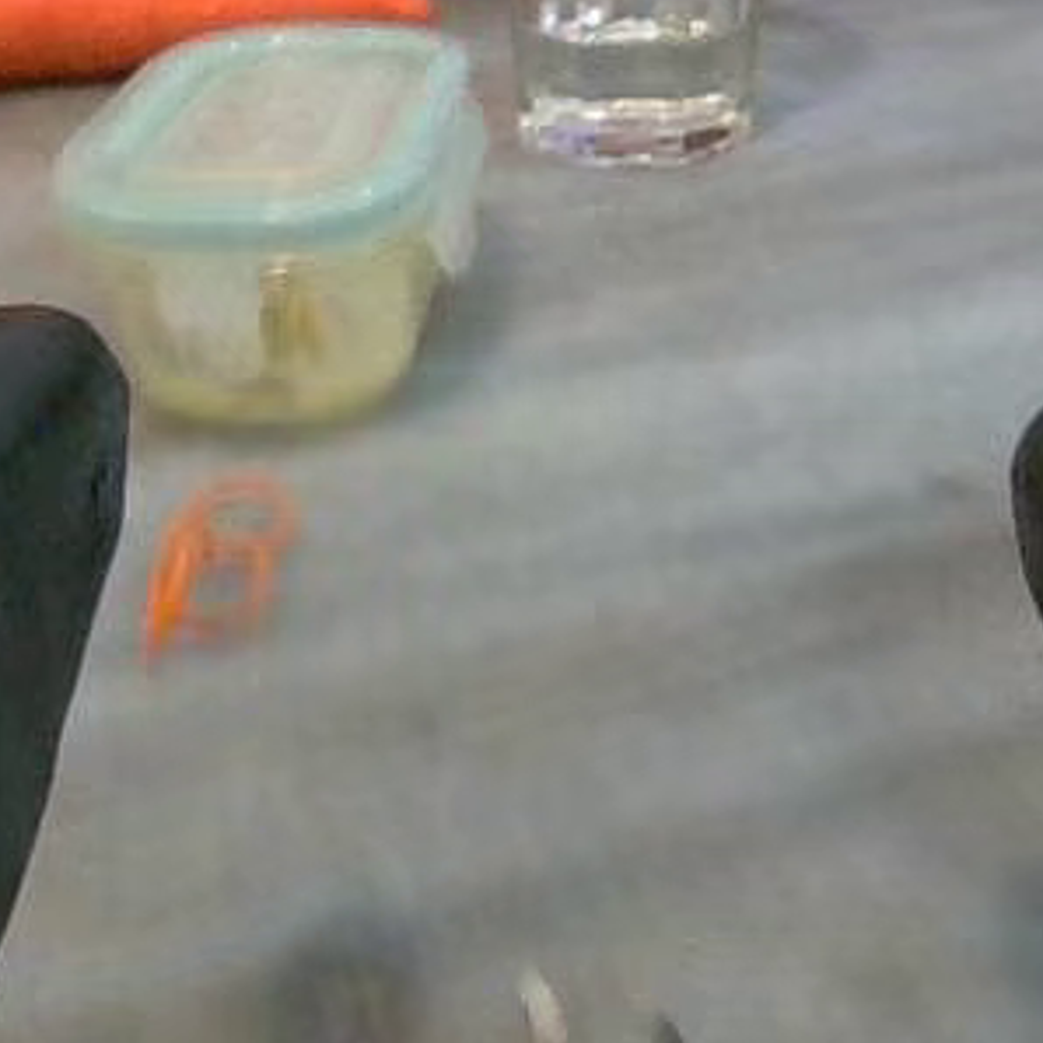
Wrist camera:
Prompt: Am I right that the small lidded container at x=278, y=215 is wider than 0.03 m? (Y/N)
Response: Y

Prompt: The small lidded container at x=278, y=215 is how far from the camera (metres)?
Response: 0.219

